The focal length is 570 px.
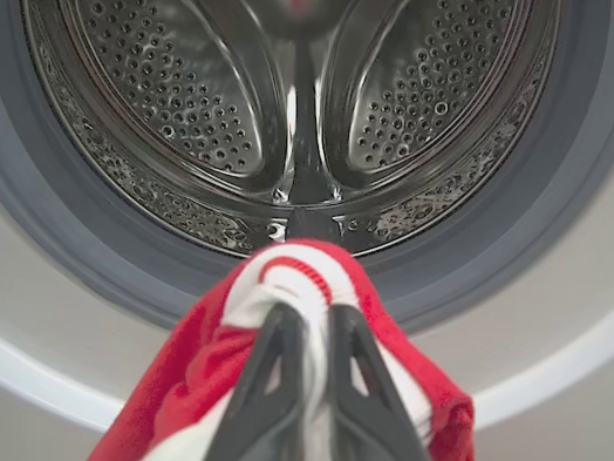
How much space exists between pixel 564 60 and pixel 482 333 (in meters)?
0.143

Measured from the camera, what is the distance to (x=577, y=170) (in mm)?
272

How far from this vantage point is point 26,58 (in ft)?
0.873

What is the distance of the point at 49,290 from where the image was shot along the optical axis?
0.293 meters

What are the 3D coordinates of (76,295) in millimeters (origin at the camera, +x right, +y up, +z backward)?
(-118, -33, -296)

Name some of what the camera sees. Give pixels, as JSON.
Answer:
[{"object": "drum", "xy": [290, 24]}]

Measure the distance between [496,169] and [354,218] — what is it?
8.6cm

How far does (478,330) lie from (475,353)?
0.017 m

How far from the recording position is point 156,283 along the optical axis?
0.952ft

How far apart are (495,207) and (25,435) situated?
11.80 inches

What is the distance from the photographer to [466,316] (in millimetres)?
299

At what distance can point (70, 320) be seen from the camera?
30.2 centimetres

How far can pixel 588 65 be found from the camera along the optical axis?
0.258 meters

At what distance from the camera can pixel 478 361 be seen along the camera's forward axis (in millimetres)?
317

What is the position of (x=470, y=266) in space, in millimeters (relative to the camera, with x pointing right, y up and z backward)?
(86, -19, -300)
